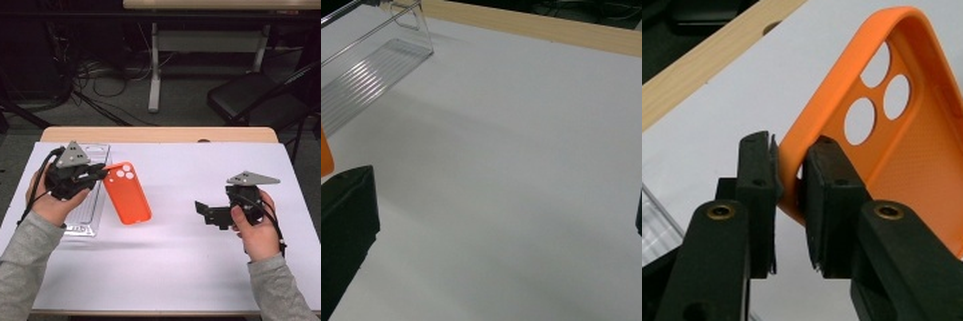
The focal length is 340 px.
Q: Taking point column 666, row 122 as the reference, how far behind it is point column 838, row 21 in depth? No need to be exact. Reply in plain English.
A: With point column 666, row 122 set to zero depth, point column 838, row 21 sits at 8 cm.
Q: how far away is point column 742, row 128 from the camera in this shot
No need to be exact. Reply in plain English.
A: Along the camera's viewing axis, point column 742, row 128 is 35 cm out.
Q: Tell me the distance between point column 838, row 14 and point column 666, row 122. No need to be exact. Reply in plain English.
A: Point column 838, row 14 and point column 666, row 122 sit about 27 cm from each other.
